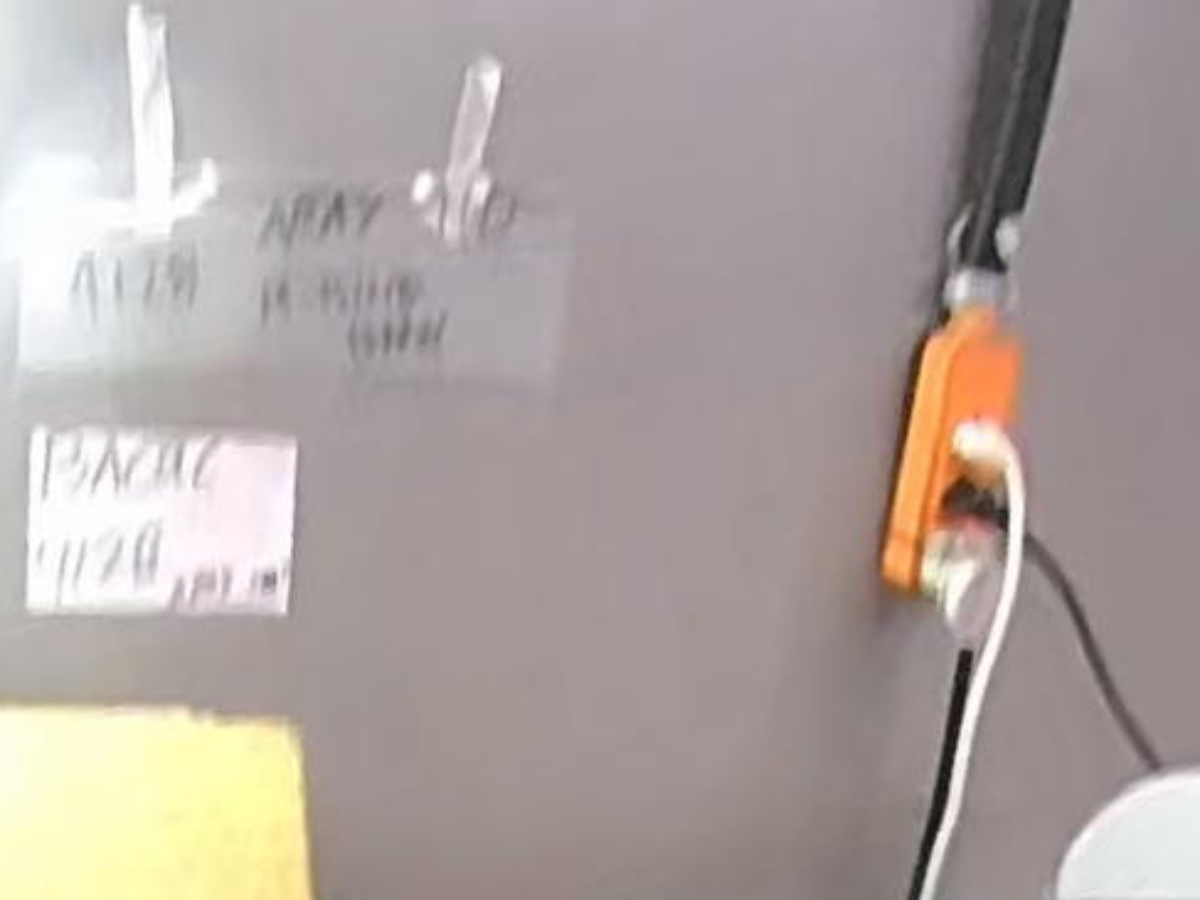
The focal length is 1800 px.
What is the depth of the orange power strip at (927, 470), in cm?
111.8
